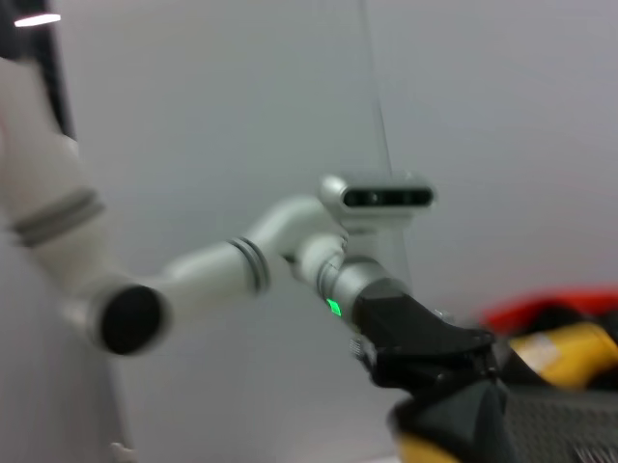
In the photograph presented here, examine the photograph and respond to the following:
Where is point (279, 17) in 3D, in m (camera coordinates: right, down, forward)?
(-0.045, -0.271, 0.739)

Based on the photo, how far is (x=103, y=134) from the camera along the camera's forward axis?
0.75 metres

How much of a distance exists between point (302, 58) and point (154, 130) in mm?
210

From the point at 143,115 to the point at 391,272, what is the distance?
380mm

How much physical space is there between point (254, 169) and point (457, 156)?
26.3 centimetres

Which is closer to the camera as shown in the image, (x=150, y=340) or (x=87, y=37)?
(x=150, y=340)

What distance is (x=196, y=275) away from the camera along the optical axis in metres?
0.52

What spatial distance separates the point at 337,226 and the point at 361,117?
0.760 ft

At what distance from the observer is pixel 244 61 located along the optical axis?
29.35 inches

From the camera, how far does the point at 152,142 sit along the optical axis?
2.476 ft

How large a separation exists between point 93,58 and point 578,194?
2.110 feet

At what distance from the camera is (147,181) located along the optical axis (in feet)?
2.49

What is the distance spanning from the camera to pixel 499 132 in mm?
754

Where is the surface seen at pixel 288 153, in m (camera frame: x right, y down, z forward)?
(-0.035, -0.103, 0.756)

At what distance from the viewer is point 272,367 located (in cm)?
77.5

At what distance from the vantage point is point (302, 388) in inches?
30.60

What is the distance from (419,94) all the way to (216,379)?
1.496 ft

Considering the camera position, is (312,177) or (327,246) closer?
(327,246)

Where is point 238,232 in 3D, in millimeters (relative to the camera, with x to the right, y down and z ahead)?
(-100, -1, 764)

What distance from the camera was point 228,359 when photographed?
30.44 inches

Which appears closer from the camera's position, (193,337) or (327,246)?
(327,246)
